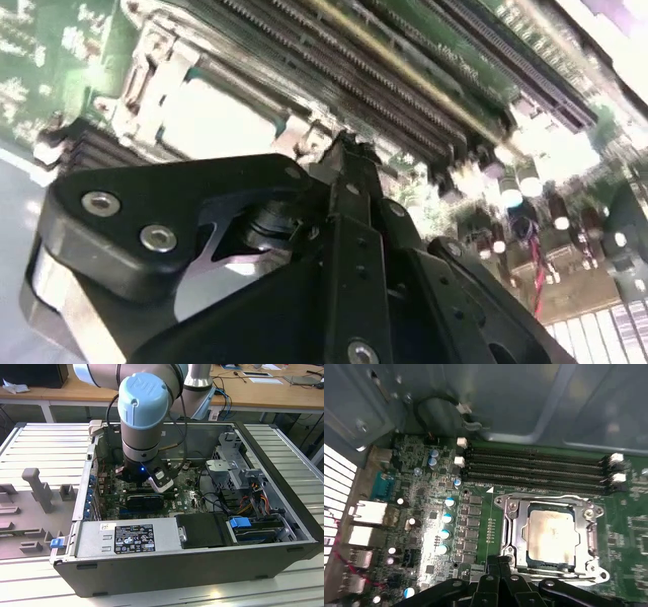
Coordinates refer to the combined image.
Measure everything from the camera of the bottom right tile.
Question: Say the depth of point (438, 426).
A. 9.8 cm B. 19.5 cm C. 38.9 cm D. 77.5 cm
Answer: B

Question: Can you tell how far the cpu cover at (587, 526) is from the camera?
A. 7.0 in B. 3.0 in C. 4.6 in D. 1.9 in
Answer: A

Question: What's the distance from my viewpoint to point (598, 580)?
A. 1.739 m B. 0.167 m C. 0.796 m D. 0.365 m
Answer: B

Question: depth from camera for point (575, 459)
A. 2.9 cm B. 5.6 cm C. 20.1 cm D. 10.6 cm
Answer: C

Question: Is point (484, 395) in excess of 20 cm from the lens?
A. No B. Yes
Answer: A

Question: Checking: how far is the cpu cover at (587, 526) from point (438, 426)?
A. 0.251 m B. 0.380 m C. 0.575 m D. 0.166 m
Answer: D

